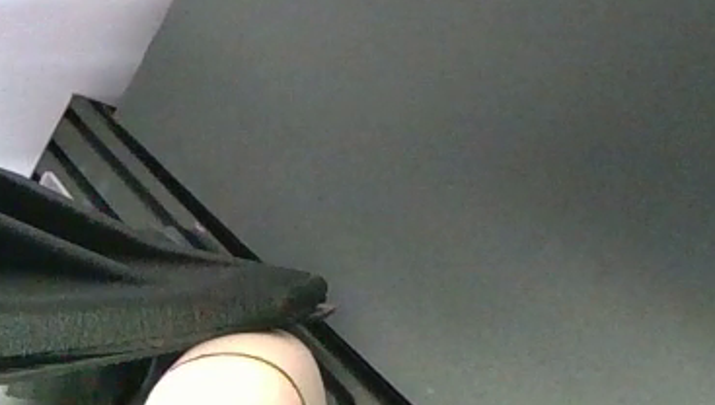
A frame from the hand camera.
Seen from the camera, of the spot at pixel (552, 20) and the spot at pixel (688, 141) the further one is the spot at pixel (552, 20).
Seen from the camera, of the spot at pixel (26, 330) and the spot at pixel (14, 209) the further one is the spot at pixel (14, 209).
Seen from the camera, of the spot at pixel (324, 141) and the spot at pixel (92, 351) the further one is the spot at pixel (324, 141).
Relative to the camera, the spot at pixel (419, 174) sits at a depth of 43 cm.
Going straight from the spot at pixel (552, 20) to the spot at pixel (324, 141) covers 16 cm.
